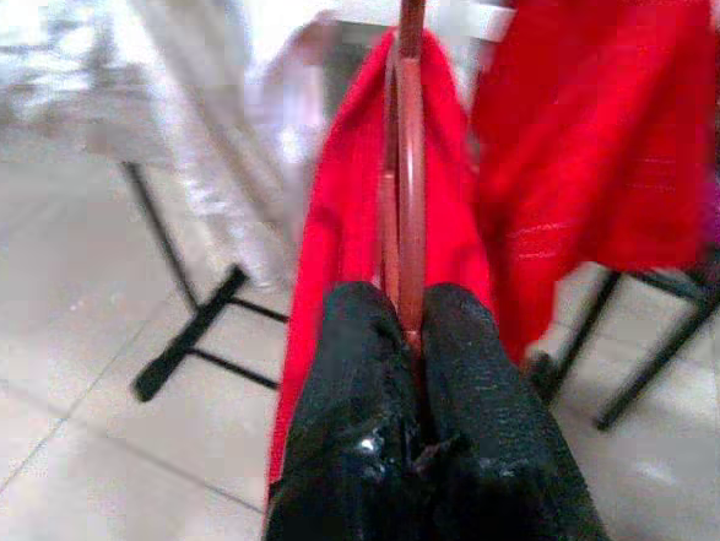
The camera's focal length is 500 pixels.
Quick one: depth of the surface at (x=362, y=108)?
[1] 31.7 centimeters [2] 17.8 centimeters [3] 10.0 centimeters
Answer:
[2]
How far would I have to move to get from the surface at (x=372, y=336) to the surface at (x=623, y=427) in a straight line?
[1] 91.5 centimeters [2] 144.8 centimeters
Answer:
[1]
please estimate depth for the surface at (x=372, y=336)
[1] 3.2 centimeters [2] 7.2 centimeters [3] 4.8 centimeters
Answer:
[2]
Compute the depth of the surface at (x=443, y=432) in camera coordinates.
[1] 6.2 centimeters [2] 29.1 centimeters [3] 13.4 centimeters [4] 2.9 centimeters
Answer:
[1]
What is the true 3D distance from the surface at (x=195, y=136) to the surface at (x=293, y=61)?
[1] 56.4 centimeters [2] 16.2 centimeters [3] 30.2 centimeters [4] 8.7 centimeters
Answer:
[2]
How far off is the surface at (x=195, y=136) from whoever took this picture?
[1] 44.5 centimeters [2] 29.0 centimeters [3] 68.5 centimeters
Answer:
[1]
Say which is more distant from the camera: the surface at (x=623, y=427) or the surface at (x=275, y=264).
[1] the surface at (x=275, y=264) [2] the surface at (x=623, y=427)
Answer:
[2]
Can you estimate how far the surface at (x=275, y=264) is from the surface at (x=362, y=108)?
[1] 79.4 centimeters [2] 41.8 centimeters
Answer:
[2]
